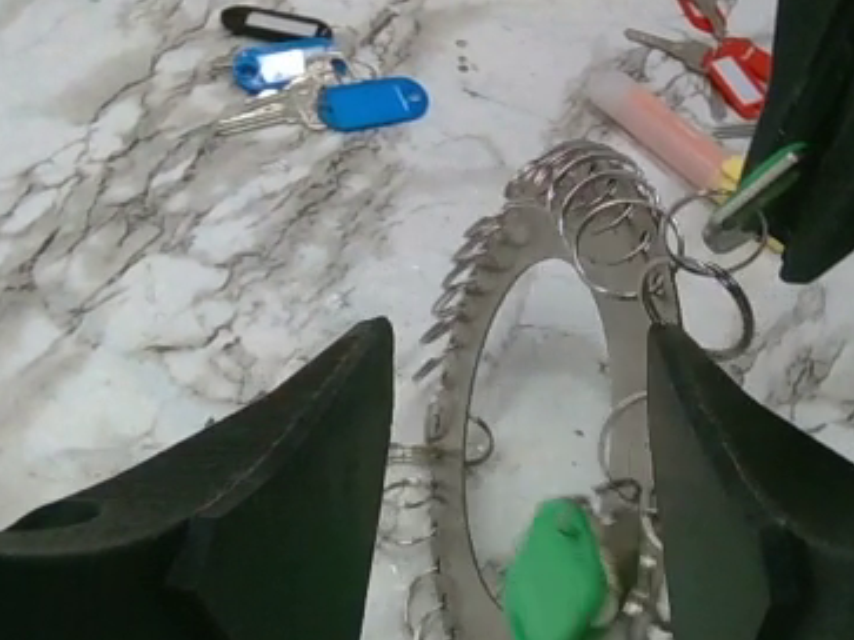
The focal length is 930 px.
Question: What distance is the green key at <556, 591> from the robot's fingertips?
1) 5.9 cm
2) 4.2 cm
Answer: 1)

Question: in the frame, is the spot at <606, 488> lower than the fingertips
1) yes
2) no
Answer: 1)

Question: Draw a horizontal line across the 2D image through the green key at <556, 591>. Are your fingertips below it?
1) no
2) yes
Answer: 1)

